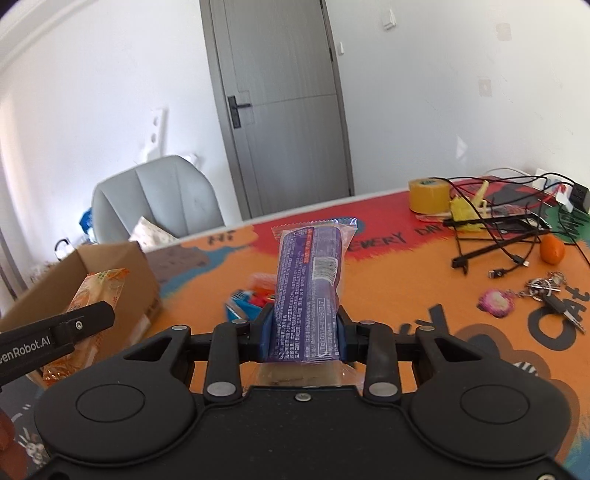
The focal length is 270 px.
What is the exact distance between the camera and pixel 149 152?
1.54 m

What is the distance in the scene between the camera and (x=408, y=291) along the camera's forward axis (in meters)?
0.29

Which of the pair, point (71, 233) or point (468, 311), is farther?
point (71, 233)

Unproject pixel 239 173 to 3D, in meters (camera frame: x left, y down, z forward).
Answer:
(0.439, -0.480, 1.834)

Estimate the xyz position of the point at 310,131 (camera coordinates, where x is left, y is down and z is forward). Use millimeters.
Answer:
(-49, -777, 1816)

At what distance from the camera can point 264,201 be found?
6.456 feet

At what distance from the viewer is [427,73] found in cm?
81.2

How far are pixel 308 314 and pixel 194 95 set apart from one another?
1.89 meters

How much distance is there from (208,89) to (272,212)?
3.299 feet

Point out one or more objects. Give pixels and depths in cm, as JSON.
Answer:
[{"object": "cracker packet", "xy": [92, 292], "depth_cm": 14.5}, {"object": "long purple biscuit packet", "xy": [309, 284], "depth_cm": 13.2}, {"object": "orange table", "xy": [398, 281], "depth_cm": 31.1}]

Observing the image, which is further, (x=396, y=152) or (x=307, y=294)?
(x=396, y=152)

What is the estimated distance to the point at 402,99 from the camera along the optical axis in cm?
105.1

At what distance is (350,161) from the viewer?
1.95 meters

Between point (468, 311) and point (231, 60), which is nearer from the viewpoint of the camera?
point (468, 311)

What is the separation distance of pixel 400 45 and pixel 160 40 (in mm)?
1542

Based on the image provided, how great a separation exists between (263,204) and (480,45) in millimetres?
1696

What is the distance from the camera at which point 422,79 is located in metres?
0.86

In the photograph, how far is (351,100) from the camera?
1.59 metres
